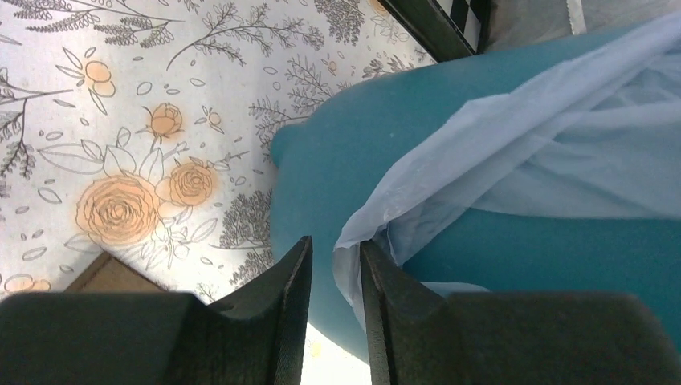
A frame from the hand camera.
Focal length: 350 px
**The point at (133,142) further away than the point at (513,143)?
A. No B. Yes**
B

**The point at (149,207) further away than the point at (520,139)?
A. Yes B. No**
A

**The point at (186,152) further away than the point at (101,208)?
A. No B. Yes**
B

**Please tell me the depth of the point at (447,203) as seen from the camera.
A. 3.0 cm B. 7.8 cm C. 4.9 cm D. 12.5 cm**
D

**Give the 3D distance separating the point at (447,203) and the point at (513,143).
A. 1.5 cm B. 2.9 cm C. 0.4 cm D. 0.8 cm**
B

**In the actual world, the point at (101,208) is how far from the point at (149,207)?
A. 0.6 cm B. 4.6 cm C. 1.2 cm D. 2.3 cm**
D

